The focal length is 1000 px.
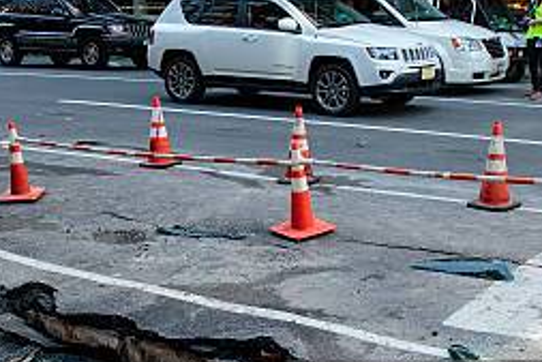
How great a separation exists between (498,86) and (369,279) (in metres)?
13.6

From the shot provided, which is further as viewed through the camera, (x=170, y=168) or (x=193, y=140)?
(x=193, y=140)

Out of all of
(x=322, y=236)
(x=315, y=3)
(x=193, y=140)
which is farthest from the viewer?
(x=315, y=3)

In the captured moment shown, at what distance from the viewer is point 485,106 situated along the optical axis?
16848 mm

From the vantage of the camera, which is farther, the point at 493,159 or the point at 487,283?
the point at 493,159

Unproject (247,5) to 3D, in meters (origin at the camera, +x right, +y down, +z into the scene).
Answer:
(-0.39, -2.76, 16.20)

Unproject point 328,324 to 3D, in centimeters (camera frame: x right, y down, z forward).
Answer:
(35, 88, 611)

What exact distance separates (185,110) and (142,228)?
7786 millimetres

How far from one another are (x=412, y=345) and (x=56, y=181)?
6014mm

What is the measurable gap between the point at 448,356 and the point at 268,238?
2796mm

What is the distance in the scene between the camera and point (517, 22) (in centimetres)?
2171

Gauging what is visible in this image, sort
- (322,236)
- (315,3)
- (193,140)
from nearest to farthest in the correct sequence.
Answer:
(322,236)
(193,140)
(315,3)

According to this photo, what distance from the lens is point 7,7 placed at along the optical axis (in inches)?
1035

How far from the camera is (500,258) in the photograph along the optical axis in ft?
24.5

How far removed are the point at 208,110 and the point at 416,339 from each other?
1082 centimetres

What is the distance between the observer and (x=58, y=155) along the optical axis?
495 inches

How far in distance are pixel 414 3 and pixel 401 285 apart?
12351mm

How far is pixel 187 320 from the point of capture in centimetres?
621

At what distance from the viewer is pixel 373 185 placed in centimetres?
1034

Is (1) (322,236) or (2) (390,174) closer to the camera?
(1) (322,236)

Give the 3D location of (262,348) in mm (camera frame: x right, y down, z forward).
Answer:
(-48, 958, 5705)

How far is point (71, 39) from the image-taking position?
24.6 metres

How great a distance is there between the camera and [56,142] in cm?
1360
